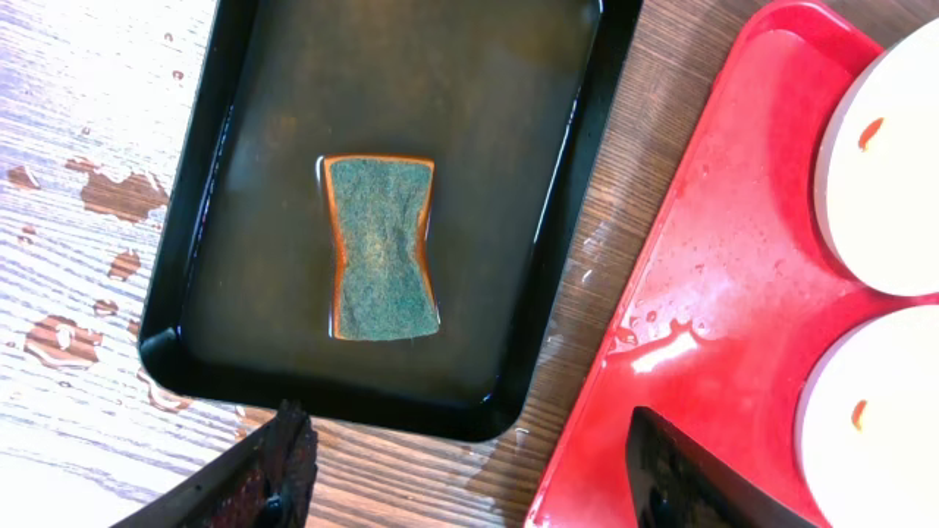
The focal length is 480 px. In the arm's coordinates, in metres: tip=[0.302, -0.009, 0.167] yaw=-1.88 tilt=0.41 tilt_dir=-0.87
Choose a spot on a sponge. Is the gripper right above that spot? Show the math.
Sponge: pixel (379, 185)
Going straight down, the gripper lands at: (402, 299)
Offset right in the picture ≈ -0.012 m
Offset up in the picture ≈ 0.056 m
Picture right, in the arm's axes = (cos(yaw), sin(yaw)) = (cos(-1.88), sin(-1.88)) = (-0.304, -0.953)
Picture up, in the arm's axes = (-sin(yaw), cos(yaw)) = (0.953, -0.304)
Move = offset right · picture right + offset up · picture up = -0.012 · (-0.304, -0.953) + 0.056 · (0.953, -0.304) = (0.057, -0.006) m
Target = tip + move = (0.302, -0.009) + (0.057, -0.006) = (0.359, -0.015) m
Distance to move = √(0.057² + (-0.006)²) = 0.057 m
Lined up (within 0.02 m)? 0.057 ≥ 0.02, so no
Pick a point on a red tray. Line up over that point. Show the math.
Red tray: pixel (741, 299)
Going straight down, the gripper lands at: (402, 299)
Offset right in the picture ≈ 0.234 m
Offset up in the picture ≈ -0.013 m
Picture right, in the arm's axes = (cos(yaw), sin(yaw)) = (cos(-1.88), sin(-1.88)) = (-0.304, -0.953)
Picture up, in the arm's axes = (-sin(yaw), cos(yaw)) = (0.953, -0.304)
Move = offset right · picture right + offset up · picture up = 0.234 · (-0.304, -0.953) + (-0.013) · (0.953, -0.304) = (-0.084, -0.219) m
Target = tip + move = (0.302, -0.009) + (-0.084, -0.219) = (0.218, -0.228) m
Distance to move = √((-0.084)² + (-0.219)²) = 0.235 m
Lined up before moving (within 0.02 m)? 0.235 ≥ 0.02, so no
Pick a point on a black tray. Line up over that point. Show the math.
Black tray: pixel (464, 82)
Going straight down, the gripper lands at: (402, 299)
Offset right in the picture ≈ 0.036 m
Offset up in the picture ≈ 0.114 m
Picture right, in the arm's axes = (cos(yaw), sin(yaw)) = (cos(-1.88), sin(-1.88)) = (-0.304, -0.953)
Picture up, in the arm's axes = (-sin(yaw), cos(yaw)) = (0.953, -0.304)
Move = offset right · picture right + offset up · picture up = 0.036 · (-0.304, -0.953) + 0.114 · (0.953, -0.304) = (0.098, -0.069) m
Target = tip + move = (0.302, -0.009) + (0.098, -0.069) = (0.400, -0.078) m
Distance to move = √(0.098² + (-0.069)²) = 0.120 m
Lined up before moving (within 0.02 m)? 0.120 ≥ 0.02, so no
